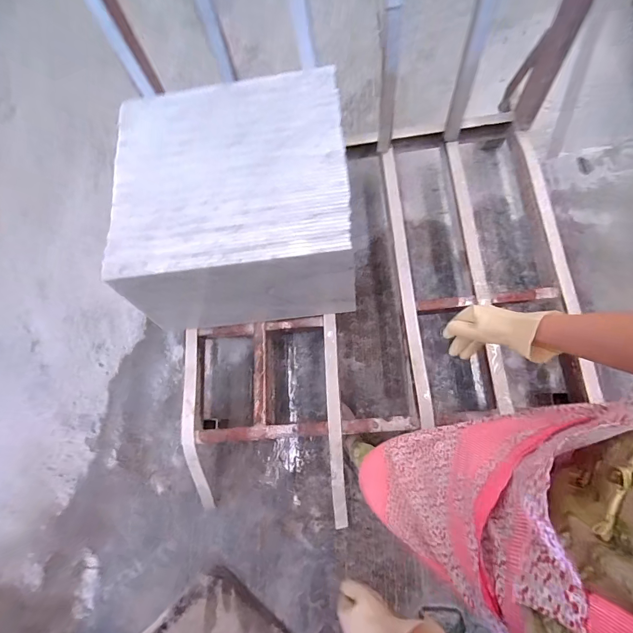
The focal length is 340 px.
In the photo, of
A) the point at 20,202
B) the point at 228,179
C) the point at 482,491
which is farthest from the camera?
the point at 20,202

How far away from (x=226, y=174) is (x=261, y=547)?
1.03m

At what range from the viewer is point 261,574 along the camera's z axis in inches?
37.91

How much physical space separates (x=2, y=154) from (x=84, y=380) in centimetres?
113.8

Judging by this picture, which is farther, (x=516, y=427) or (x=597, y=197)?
(x=597, y=197)

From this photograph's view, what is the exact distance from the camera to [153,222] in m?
0.87

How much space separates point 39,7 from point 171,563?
7.677ft

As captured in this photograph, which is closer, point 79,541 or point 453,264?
point 79,541

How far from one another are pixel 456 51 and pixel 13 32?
2.17m

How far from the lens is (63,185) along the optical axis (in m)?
1.48

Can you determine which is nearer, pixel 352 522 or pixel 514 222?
pixel 352 522

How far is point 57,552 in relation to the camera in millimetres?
998

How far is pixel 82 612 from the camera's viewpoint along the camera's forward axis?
0.94 meters

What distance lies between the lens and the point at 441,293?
1268 millimetres

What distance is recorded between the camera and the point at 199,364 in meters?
1.07

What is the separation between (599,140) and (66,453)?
91.38 inches

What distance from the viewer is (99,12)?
79.3 cm

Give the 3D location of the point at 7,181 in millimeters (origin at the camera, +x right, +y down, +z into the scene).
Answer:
(-1321, -580, 1485)

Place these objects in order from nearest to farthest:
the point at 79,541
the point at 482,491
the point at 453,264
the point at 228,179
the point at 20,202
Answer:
the point at 482,491
the point at 228,179
the point at 79,541
the point at 453,264
the point at 20,202

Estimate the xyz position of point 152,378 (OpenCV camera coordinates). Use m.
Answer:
(-0.569, 0.215, 1.201)

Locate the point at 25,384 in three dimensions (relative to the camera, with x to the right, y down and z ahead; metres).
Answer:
(-1.005, 0.234, 1.196)

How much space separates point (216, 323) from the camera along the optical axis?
3.465 feet

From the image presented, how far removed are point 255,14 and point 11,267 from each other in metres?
1.49
